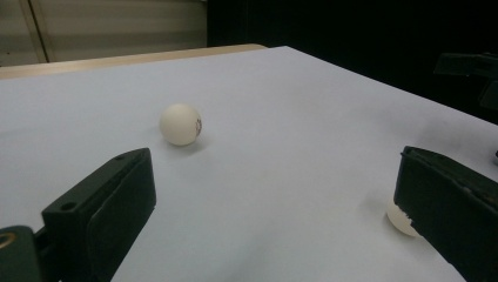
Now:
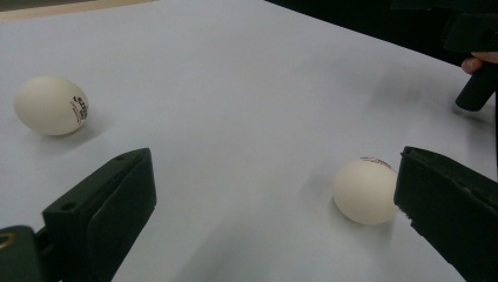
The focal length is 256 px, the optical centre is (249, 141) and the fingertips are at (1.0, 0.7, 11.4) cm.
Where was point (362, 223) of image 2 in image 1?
[411, 235]
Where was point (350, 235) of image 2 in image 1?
[401, 245]
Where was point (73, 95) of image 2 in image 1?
[197, 118]
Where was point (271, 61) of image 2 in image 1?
[329, 107]
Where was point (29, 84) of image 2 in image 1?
[170, 108]
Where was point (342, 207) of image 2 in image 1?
[394, 221]
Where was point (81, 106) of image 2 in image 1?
[200, 126]
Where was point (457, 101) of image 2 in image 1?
[496, 154]
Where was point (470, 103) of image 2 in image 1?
out of view
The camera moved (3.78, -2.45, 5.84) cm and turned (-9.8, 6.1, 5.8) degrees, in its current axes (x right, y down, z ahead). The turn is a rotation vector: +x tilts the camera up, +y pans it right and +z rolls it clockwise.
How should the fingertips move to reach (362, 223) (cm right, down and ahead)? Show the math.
Same point in image 1: (411, 235)
Lens distortion: small
Corrected for the turn = (411, 235) rotated by (9.8, -6.1, -5.8) degrees = (375, 170)
Disparity in y = 170 − 223 = -53 px
Pixels from centre = 170 − 141 = 29 px
Depth = (focal length × move down − pixels from centre × move ahead) / disparity = (256 × (-2.45) − 29 × 5.84) / (-53) = (-627.2 − 169.36) / (-53) = -796.56 / (-53) = 15.0 cm
Right of the camera = (x − centre x) × depth / focal length = (362 − 249) × 15.0 / 256 = 6.6 cm
Down from the camera = (y − centre y) × depth / focal length = (223 − 141) × 15.0 / 256 = 4.8 cm
Offset = (right, down, depth) − fingertips = (6.6, 4.8, 15.0) − (1.0, 0.7, 11.4) = (5.6, 4.1, 3.6) cm
Would closing now pinch that exact spot? no
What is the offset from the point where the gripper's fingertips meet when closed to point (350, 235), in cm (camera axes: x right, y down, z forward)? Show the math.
Same point in image 1: (401, 245)
Lens distortion: small
Corrected for the turn = (401, 245) rotated by (9.8, -6.1, -5.8) degrees = (367, 180)
Disparity in y = 180 − 235 = -55 px
Pixels from centre = 180 − 141 = 39 px
Depth = (focal length × move down − pixels from centre × move ahead) / disparity = (256 × (-2.45) − 39 × 5.84) / (-55) = (-627.2 − 227.76) / (-55) = -854.96 / (-55) = 15.5 cm
Right of the camera = (x − centre x) × depth / focal length = (350 − 249) × 15.5 / 256 = 6.1 cm
Down from the camera = (y − centre y) × depth / focal length = (235 − 141) × 15.5 / 256 = 5.7 cm
Offset = (right, down, depth) − fingertips = (6.1, 5.7, 15.5) − (1.0, 0.7, 11.4) = (5.1, 5.0, 4.1) cm
Would closing now pinch that exact spot? no
